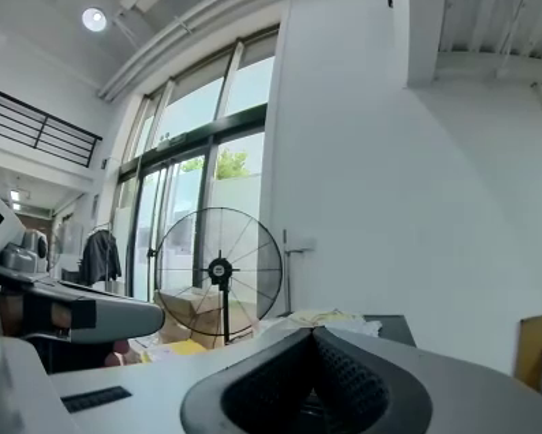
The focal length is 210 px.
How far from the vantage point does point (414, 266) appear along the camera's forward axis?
95.9 centimetres

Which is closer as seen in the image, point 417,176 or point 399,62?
point 417,176

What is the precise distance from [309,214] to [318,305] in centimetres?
57.4

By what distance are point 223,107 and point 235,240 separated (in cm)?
160.9

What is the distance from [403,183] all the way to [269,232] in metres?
0.929

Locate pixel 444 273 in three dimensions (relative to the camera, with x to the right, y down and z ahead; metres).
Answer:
(0.947, 0.320, 0.867)

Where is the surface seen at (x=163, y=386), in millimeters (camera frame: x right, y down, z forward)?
(-40, 56, 57)

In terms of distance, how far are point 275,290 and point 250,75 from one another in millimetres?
2484

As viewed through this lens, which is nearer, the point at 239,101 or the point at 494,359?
the point at 494,359

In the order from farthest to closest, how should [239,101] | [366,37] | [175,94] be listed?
[175,94] > [239,101] > [366,37]

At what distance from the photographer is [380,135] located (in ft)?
3.896

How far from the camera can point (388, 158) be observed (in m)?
1.138

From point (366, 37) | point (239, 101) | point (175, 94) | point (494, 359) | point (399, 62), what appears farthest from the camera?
point (175, 94)

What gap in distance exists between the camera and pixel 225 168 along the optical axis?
2.169m

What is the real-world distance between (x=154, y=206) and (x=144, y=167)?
81.1cm

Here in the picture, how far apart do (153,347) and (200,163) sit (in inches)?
74.13

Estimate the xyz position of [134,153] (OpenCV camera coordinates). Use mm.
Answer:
(-2416, -1090, 3401)

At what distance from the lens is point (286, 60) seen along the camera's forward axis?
1.729 m

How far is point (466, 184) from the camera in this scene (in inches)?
34.60

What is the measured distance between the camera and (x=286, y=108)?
1.587m

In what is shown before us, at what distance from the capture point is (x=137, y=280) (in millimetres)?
2558

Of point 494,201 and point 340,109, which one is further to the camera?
point 340,109

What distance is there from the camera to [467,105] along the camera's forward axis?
92.2 centimetres
